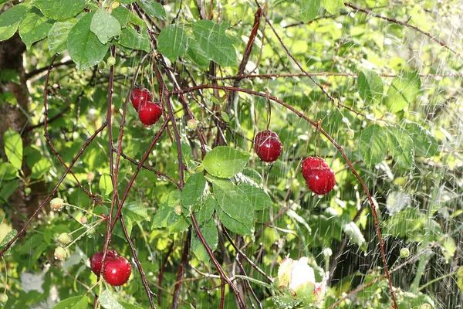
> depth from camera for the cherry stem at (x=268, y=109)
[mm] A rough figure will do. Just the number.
645
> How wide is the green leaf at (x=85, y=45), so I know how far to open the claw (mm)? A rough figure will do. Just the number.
29
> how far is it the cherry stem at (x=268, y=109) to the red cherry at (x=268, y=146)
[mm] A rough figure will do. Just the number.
26
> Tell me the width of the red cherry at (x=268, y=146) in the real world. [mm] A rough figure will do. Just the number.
18
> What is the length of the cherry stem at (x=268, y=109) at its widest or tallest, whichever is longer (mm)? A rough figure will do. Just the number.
28
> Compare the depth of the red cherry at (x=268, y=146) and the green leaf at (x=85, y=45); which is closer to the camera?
green leaf
